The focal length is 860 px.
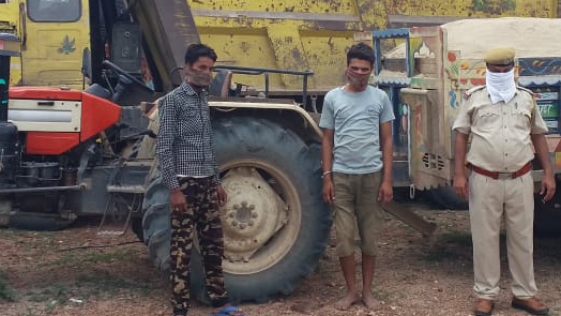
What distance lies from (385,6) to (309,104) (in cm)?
108

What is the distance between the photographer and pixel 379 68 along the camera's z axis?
657 centimetres

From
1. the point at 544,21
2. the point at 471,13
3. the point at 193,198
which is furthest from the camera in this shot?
the point at 471,13

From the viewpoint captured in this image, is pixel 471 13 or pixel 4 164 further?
pixel 471 13

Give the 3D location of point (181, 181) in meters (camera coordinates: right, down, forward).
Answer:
(-0.56, 0.13, 4.92)

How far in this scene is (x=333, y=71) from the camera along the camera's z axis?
7235 millimetres

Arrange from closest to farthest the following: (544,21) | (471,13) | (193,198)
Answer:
1. (193,198)
2. (544,21)
3. (471,13)

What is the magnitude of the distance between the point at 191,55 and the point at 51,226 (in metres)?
1.50

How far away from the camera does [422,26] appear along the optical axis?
741cm

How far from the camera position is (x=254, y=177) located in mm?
5369

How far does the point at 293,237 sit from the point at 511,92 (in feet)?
5.22

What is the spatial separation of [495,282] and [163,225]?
199 centimetres

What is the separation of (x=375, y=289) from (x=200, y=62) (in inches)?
76.0

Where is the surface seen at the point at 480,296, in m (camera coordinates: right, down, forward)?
(1.19, 0.82, 5.09)

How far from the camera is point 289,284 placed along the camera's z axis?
534cm

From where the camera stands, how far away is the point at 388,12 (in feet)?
24.1

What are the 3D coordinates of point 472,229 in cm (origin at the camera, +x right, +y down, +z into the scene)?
(114, 43, 508)

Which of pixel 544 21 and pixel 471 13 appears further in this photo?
pixel 471 13

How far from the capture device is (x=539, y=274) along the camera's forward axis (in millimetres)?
6020

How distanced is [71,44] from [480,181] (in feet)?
10.5

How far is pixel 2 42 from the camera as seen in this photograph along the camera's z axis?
5232 mm

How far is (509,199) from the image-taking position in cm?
501

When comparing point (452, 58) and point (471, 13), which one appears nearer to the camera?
point (452, 58)
